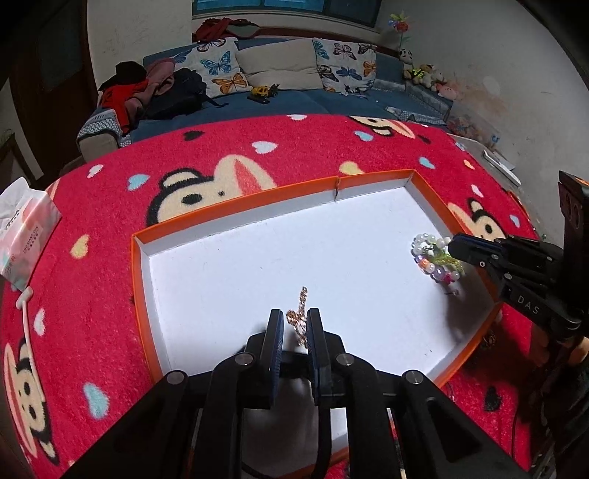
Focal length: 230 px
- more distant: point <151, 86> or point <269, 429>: point <151, 86>
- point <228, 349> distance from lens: 140 mm
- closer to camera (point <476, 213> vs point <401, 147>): point <476, 213>
